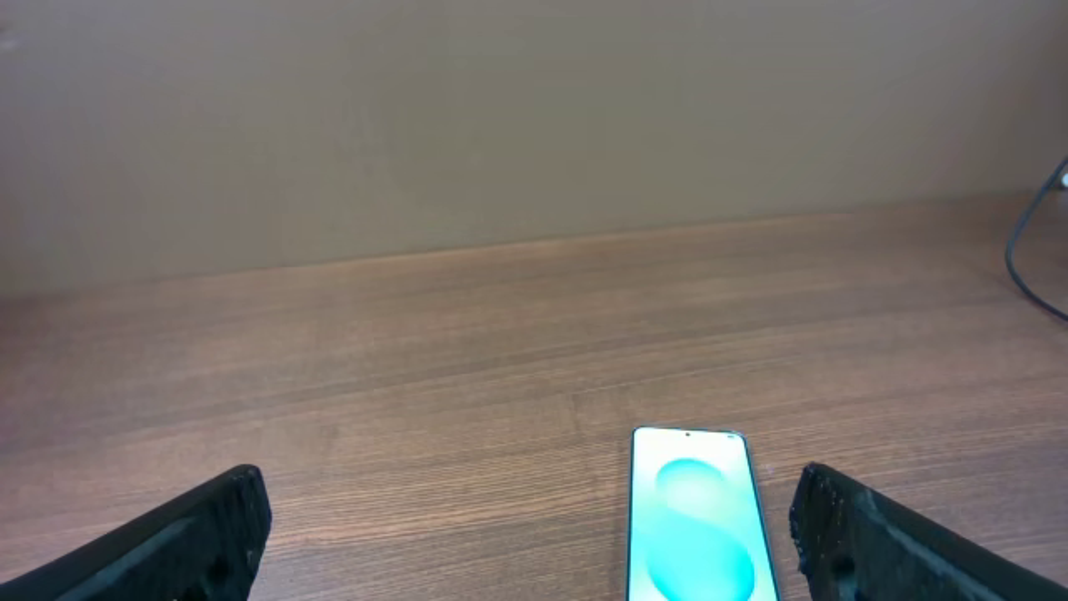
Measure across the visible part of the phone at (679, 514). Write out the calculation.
Real span ≈ 6.8 cm
Edges: (629, 514), (760, 514)
Apparent span = 760 - 629 = 131 px
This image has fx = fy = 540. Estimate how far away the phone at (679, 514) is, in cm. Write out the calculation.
Depth = focal length · real span / apparent span = 540 · 6.8 / 131 = 28.0 cm
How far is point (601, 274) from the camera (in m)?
0.557
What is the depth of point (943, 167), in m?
0.675
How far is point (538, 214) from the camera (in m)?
0.631
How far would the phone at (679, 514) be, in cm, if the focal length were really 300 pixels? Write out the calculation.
Depth = focal length · real span / apparent span = 300 · 6.8 / 131 = 15.6 cm
